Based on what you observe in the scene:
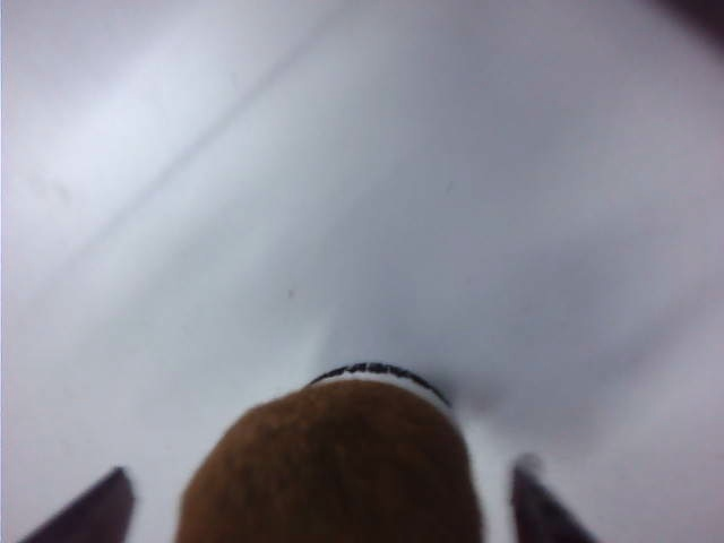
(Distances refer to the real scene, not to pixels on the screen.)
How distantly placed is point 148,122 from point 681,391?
0.196 meters

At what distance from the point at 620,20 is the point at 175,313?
0.566ft

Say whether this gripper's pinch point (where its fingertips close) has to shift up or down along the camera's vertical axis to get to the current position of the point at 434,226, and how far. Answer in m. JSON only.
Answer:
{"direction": "up", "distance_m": 0.051}

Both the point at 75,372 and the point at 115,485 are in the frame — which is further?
the point at 75,372

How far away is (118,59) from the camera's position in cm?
17.7

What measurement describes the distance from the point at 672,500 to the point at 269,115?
18.2 cm

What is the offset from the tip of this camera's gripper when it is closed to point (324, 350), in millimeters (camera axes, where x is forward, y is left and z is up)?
(79, 6, 10)

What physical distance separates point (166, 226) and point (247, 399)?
6.6 centimetres

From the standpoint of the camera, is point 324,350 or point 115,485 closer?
point 115,485

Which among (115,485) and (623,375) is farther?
(623,375)

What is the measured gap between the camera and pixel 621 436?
6.57 inches

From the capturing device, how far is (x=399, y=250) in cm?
17.1

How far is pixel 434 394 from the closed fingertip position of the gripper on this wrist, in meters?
0.079

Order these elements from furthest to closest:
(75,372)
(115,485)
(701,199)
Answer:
(75,372), (701,199), (115,485)

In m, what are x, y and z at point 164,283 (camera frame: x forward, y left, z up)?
(0.180, 0.071, -0.005)

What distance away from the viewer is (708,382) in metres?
0.163

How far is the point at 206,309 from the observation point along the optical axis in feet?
0.586

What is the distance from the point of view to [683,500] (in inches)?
6.53

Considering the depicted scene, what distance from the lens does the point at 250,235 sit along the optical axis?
0.176m

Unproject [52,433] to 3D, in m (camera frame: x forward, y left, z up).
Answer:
(0.187, 0.114, -0.059)

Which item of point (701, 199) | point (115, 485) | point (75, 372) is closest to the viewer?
point (115, 485)

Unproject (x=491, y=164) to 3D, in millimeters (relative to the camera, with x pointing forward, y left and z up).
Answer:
(166, -40, 34)

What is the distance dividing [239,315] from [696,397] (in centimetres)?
15.1

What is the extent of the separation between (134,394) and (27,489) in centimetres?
5.6

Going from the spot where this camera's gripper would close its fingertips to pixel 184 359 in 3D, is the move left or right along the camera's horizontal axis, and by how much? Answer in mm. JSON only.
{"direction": "left", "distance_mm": 55}

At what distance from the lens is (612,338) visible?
0.165 meters

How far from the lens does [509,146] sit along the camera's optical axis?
16.5cm
